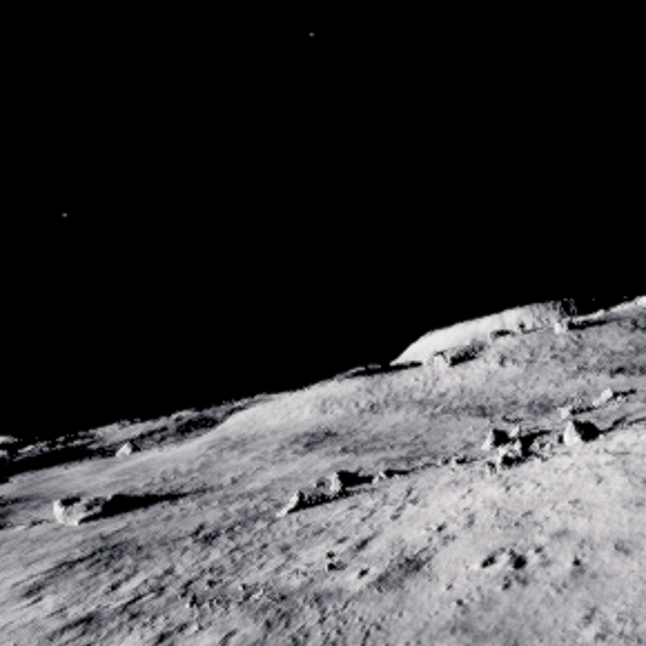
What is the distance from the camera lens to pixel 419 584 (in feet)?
55.0

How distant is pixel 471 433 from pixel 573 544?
4542 centimetres

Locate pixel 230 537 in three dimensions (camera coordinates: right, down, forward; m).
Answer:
(-4.83, 11.53, 38.06)

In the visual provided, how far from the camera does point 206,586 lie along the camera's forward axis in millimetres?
25491

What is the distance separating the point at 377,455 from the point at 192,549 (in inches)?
1047

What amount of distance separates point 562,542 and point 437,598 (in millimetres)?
3394

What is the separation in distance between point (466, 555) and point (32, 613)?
22.1 meters

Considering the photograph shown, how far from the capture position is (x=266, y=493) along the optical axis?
5519cm

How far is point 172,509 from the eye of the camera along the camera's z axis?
202 ft

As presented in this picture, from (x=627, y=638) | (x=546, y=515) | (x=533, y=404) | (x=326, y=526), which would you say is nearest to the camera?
(x=627, y=638)

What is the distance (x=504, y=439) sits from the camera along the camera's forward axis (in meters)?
45.8

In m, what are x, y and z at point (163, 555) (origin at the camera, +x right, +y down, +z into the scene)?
(-8.25, 12.44, 38.30)

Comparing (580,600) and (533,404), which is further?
(533,404)

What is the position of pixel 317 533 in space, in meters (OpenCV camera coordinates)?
(-0.26, 9.24, 30.64)

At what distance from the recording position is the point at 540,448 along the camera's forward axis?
33.9 metres

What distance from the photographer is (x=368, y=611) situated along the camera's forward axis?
1601 cm

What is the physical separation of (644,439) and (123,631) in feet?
62.9

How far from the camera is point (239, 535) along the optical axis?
37951 mm

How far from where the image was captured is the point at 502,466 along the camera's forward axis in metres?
30.9

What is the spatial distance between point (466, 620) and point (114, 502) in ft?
207

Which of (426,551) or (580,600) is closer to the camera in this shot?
(580,600)

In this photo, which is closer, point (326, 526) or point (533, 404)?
point (326, 526)

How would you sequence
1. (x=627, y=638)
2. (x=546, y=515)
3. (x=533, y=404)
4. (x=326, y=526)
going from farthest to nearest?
(x=533, y=404) > (x=326, y=526) > (x=546, y=515) > (x=627, y=638)
